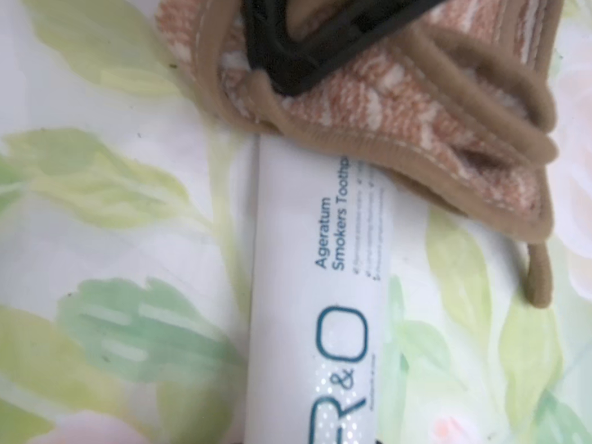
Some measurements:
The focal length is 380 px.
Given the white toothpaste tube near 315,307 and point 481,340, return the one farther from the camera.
point 481,340

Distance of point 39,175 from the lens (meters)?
about 0.09 meters

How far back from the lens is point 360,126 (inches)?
about 4 inches

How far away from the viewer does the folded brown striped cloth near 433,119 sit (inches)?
about 4 inches

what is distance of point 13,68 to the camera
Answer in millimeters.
about 99 millimeters

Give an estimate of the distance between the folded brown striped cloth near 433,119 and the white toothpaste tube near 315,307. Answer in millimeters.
about 54 millimeters

